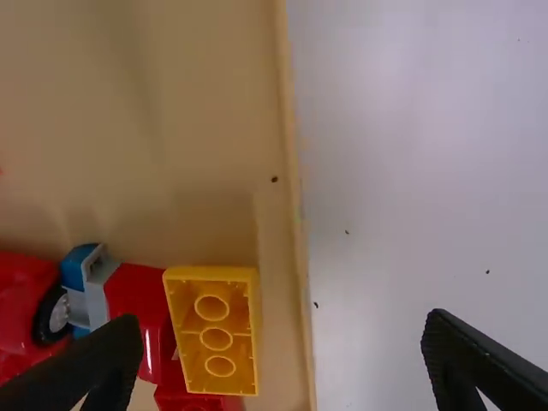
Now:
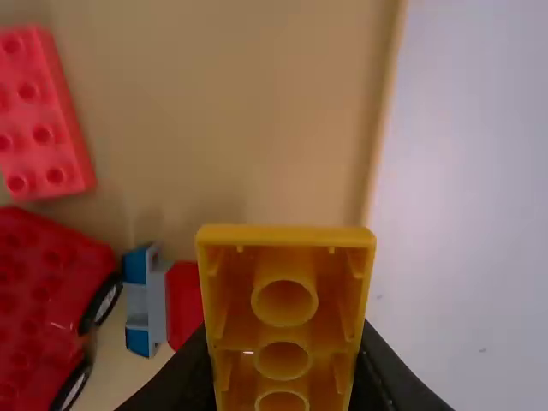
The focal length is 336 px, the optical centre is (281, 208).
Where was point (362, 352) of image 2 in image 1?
on the gripper
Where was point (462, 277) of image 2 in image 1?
[464, 187]
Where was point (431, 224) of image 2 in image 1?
[409, 124]
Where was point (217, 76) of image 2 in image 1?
out of view
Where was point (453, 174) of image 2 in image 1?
[432, 43]
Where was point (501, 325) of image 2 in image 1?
[524, 237]
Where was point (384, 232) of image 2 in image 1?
[345, 147]
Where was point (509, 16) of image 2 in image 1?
out of view
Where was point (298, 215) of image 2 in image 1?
[227, 147]
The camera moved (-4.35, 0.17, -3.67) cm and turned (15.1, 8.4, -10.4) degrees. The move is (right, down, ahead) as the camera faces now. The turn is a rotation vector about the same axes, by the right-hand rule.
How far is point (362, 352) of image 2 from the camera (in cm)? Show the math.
Same point in image 1: it moves with the camera, so can't triangulate
Depth by eye ≈ 6.9 cm
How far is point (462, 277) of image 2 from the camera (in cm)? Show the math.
Same point in image 1: (464, 187)
Lens distortion: small
With the camera's turn undone = (464, 187) rotated by (-15.1, -8.4, 10.4) degrees = (402, 303)
Parallax in x = 402 - 462 = -60 px
Pixels from centre = 402 - 281 = 121 px
Depth = (focal length · move right - pixels from centre · move ahead) / parallax = (336 · (-4.35) - 121 · (-3.67)) / (-60) = (-1461.6 - (-444.07)) / (-60) = -1017.53 / (-60) = 17.0 cm
